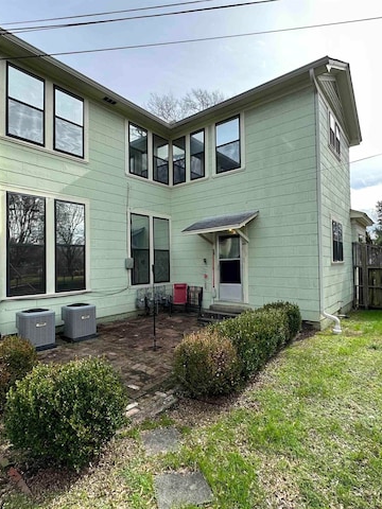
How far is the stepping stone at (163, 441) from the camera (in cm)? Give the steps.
Edge pixels: (141, 443), (180, 436)
True size ~ 38.6 cm
Size in the image = sqrt((180 - 141)**2 + (443 - 436)**2) = 40 px
Focal length ~ 290 px
Depth = focal length * true size / size in the image = 290 * 38.6 / 40 = 279.9 cm
